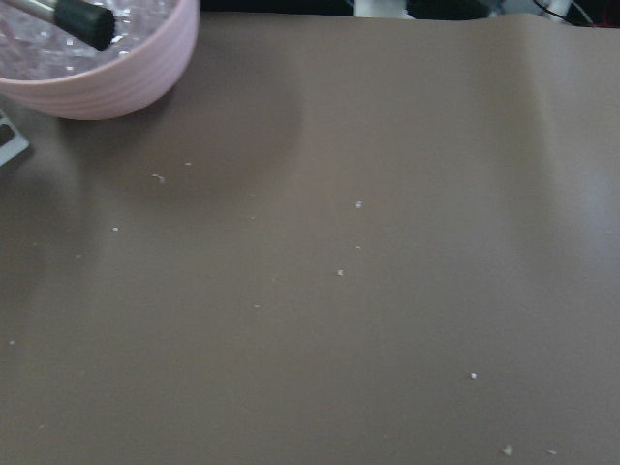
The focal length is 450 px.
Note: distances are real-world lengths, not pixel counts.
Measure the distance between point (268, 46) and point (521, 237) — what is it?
0.284m

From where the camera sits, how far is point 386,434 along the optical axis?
297 millimetres

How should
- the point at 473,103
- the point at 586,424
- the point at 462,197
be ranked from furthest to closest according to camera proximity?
1. the point at 473,103
2. the point at 462,197
3. the point at 586,424

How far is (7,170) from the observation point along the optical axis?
0.386m

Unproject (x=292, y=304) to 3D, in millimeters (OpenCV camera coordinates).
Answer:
(-14, 51, 333)

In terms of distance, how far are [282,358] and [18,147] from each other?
0.296 metres

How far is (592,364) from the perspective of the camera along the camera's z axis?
0.310 metres

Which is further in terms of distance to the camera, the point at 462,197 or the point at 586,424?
the point at 462,197

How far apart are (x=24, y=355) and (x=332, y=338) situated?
0.223m

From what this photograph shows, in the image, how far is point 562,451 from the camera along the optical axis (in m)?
0.290

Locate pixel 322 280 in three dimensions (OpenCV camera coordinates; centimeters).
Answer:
(0.9, 3.4, 33.9)

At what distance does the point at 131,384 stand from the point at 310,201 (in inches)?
7.40

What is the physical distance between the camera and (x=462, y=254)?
1.127ft

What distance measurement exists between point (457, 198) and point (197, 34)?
0.293 metres

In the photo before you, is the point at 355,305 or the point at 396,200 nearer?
the point at 355,305

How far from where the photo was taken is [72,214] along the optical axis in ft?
1.206

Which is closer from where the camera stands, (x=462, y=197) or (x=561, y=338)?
(x=561, y=338)

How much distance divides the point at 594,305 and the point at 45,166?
45.2 centimetres

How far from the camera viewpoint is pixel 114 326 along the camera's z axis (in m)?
0.330

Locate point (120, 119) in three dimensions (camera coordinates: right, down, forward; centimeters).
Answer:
(-17.0, -10.3, 40.3)

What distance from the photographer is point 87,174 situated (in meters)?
0.382

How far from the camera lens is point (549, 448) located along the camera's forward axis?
0.291 metres

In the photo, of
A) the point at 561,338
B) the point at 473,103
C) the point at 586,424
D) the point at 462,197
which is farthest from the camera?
the point at 473,103
